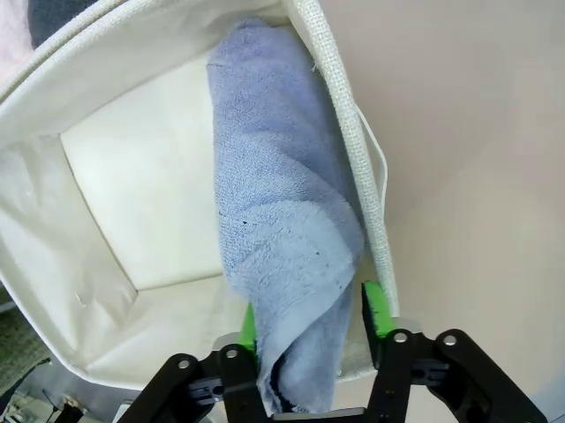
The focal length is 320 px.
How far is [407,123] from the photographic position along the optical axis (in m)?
0.240

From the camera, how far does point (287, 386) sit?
0.381ft

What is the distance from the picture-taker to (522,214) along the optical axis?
25.8 centimetres

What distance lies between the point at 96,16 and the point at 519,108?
31.3cm

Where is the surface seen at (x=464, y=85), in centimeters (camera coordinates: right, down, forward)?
(15.2, -10.7, 21.8)

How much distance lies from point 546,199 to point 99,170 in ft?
1.509

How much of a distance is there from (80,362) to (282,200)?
257 millimetres

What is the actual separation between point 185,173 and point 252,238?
166 mm

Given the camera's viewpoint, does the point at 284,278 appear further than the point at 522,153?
No

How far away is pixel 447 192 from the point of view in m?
0.260

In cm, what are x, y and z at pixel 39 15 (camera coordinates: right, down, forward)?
(-17.8, -14.7, 15.0)

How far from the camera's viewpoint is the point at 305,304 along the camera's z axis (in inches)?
4.65

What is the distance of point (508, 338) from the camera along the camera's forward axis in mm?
329

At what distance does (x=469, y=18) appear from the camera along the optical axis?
0.632 feet

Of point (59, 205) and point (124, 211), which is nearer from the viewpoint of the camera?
point (59, 205)

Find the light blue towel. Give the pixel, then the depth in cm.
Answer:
[282,220], 13.4 cm

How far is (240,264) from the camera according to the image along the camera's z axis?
0.452ft

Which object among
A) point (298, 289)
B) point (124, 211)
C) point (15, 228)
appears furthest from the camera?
point (124, 211)
